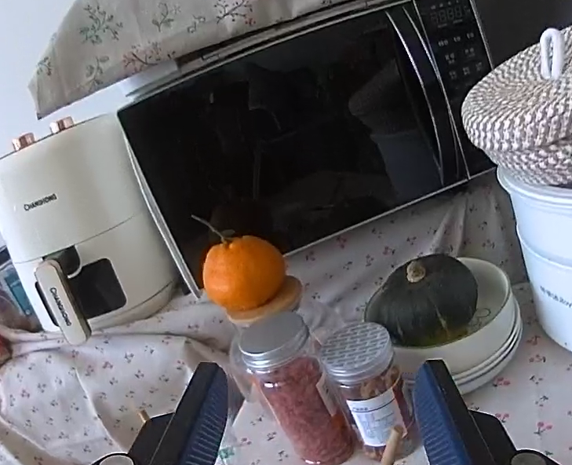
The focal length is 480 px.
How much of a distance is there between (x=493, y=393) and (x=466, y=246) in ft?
0.90

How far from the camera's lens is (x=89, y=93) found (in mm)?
460

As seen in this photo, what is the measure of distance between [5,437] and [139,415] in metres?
0.24

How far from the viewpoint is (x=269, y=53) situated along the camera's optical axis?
20.27 inches

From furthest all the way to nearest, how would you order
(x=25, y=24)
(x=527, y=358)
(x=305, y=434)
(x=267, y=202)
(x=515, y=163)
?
(x=25, y=24) → (x=267, y=202) → (x=527, y=358) → (x=305, y=434) → (x=515, y=163)

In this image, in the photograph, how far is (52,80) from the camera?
0.44 metres

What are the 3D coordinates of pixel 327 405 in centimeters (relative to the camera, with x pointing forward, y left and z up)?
(39.0, -3.4, -14.6)

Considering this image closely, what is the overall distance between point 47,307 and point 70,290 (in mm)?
101

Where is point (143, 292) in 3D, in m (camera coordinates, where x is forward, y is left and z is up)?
(0.655, 0.201, -0.083)

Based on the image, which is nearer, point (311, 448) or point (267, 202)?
point (311, 448)

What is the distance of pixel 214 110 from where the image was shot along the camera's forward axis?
0.53 meters

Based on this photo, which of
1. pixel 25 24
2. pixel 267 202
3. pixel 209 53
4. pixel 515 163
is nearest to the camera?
pixel 515 163

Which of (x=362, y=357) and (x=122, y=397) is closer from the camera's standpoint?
(x=362, y=357)

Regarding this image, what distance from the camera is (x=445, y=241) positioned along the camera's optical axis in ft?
2.07

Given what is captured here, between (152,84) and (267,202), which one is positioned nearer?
(152,84)

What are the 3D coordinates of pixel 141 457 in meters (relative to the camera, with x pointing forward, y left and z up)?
(0.079, 0.027, -0.041)

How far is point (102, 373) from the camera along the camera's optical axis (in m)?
0.61

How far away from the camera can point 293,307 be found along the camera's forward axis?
18.79 inches

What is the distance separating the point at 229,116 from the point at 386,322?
28.1 cm

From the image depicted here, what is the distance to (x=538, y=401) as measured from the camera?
374 mm

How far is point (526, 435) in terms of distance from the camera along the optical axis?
0.35 m

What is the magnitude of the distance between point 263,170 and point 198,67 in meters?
0.14
